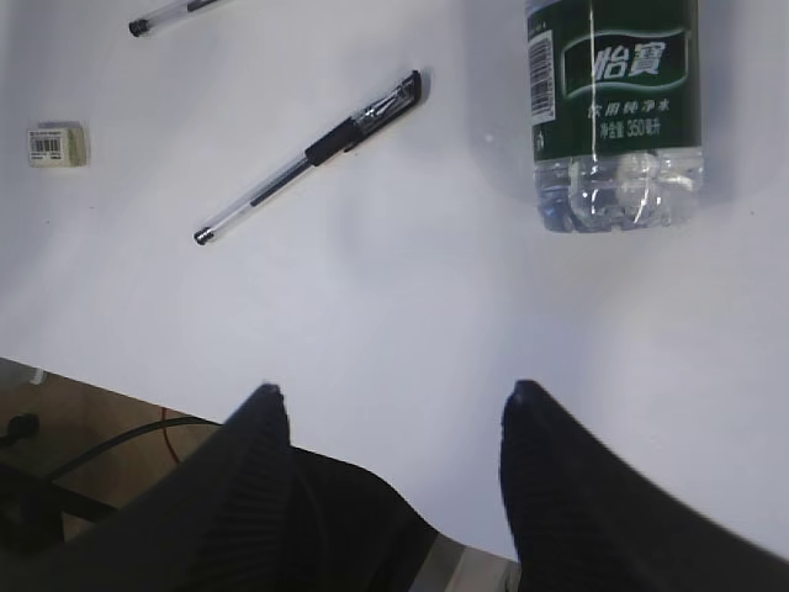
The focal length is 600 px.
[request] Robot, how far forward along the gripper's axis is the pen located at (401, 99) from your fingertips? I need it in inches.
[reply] Approx. 7.5 in.
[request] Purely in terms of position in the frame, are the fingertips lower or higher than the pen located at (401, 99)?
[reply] Lower.
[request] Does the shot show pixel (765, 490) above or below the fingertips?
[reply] Below.
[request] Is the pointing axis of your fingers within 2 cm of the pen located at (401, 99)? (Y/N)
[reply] N.
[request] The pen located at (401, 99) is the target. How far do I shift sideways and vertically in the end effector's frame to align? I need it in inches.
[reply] 0.3 in right, then 1.2 in up.
